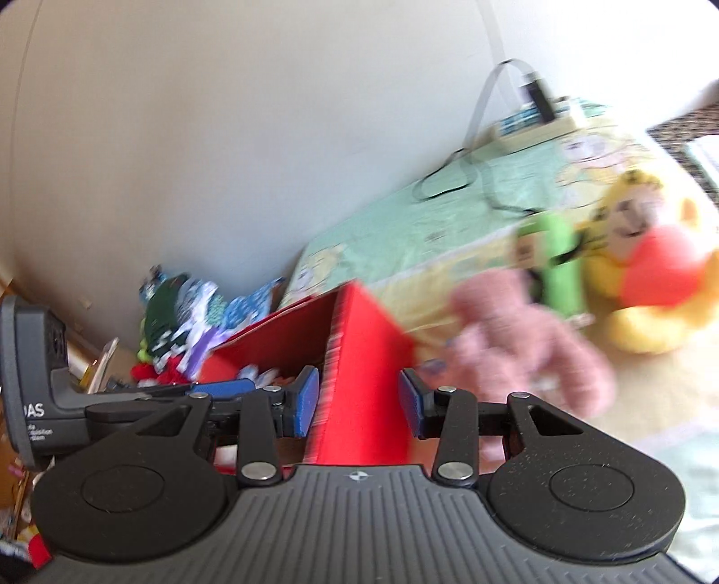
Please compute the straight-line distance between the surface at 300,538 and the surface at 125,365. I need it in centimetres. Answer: 150.8 centimetres
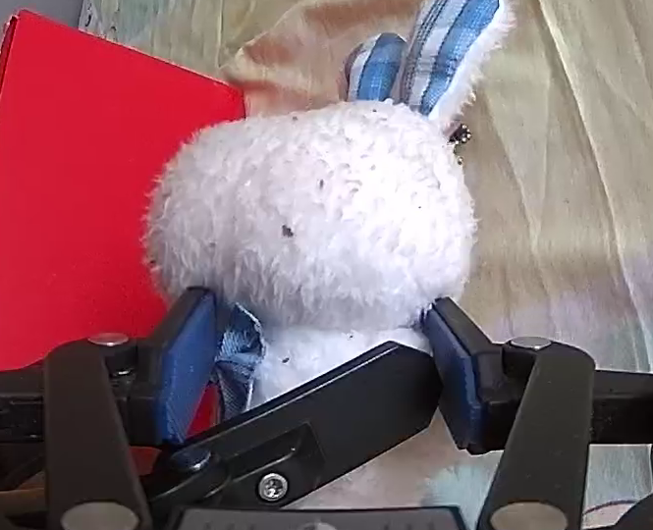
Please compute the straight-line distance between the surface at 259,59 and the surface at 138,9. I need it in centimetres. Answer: 26.1 centimetres
